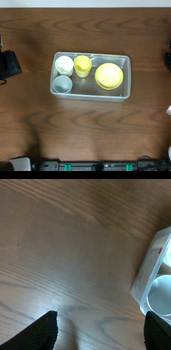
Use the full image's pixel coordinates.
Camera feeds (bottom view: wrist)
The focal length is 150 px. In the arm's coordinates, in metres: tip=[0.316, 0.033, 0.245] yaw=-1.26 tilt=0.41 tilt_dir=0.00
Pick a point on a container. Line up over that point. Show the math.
Container: pixel (147, 274)
Spot straight below the gripper: (83, 271)
Gap right in the picture ~ 0.121 m
Gap up in the picture ~ 0.003 m
Picture right, in the arm's axes = (cos(yaw), sin(yaw)) = (cos(-1.26), sin(-1.26)) = (0.306, -0.952)
Picture up, in the arm's axes = (-sin(yaw), cos(yaw)) = (0.952, 0.306)
Move = gap right * picture right + gap up * picture up = 0.121 * (0.306, -0.952) + 0.003 * (0.952, 0.306) = (0.040, -0.114) m
Target = tip + move = (0.316, 0.033) + (0.040, -0.114) = (0.356, -0.081) m
Length of the move = sqrt(0.040**2 + (-0.114)**2) = 0.121 m
Lined up before moving (within 0.02 m)? 0.121 >= 0.02, so no
